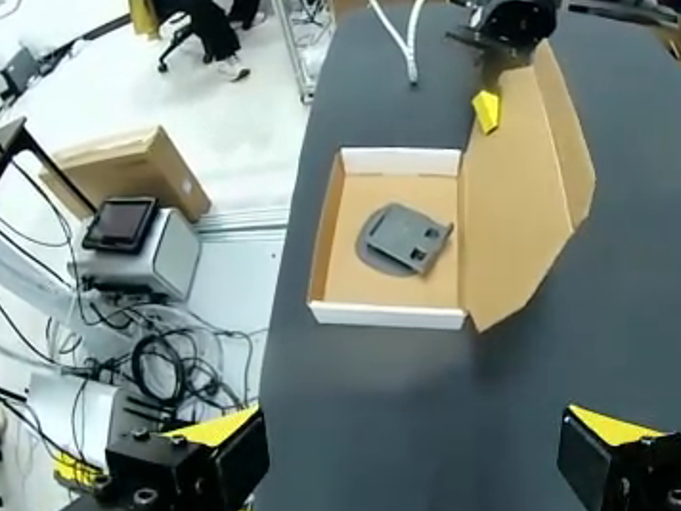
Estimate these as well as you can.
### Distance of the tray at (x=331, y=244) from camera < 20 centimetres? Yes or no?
no

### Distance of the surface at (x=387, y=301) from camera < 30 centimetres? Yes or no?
no

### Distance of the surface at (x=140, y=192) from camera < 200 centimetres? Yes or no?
yes

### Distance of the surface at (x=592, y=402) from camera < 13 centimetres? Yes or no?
no

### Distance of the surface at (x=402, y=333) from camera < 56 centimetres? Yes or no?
yes

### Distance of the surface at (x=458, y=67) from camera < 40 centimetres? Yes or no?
no

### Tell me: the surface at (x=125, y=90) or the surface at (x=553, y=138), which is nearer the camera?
surface at (x=553, y=138)

